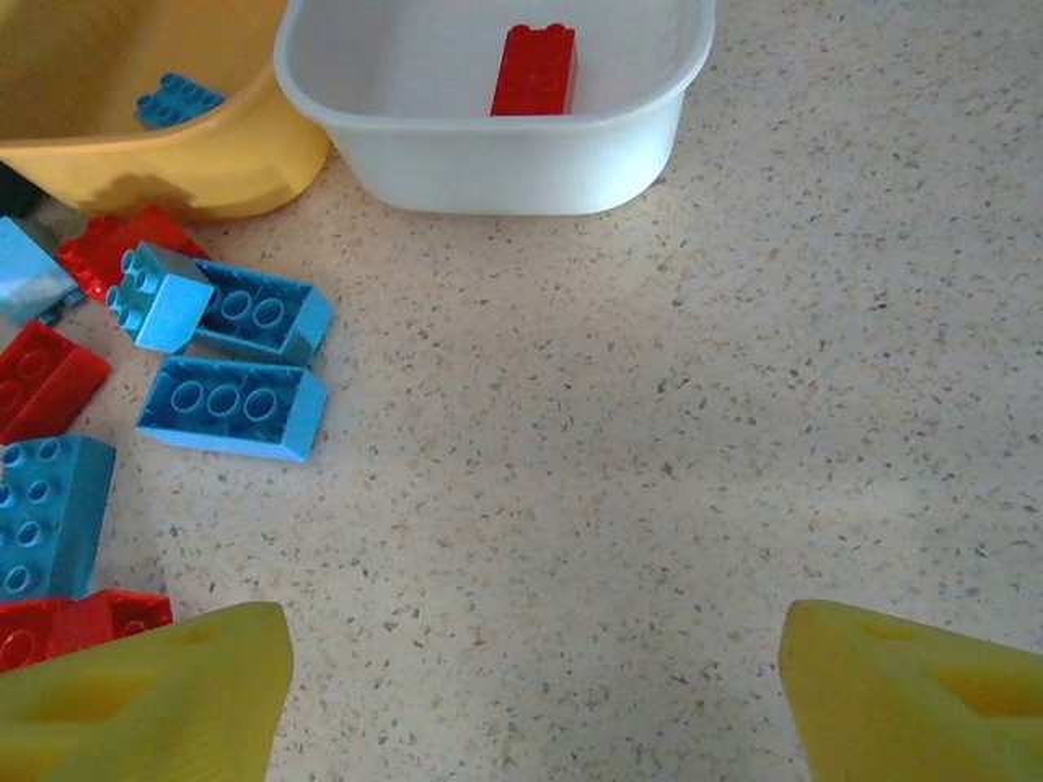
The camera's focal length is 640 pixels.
Q1. To get the light blue lego near <160, 300> centred in the shot as soon as possible, should the camera turn left or right?
A1. left

Q2. For someone opposite the camera, to bring the red lego near <538, 65> closer to the blue brick near <245, 408>, should I say move it to your right or left?
A2. right

Q3. If a printer prints this photo starting from its top edge, which of the blue brick near <245, 408> or the red lego near <538, 65> gets printed first?
A3. the red lego

Q4. If the photo were rotated 180 degrees, would the blue brick near <245, 408> be to the left or right of the red lego near <538, 65>?
A4. right

Q5. Measured horizontally, which side edge of the photo is a longer distance from the yellow tub near <82, 57>: left or right?
A5. right

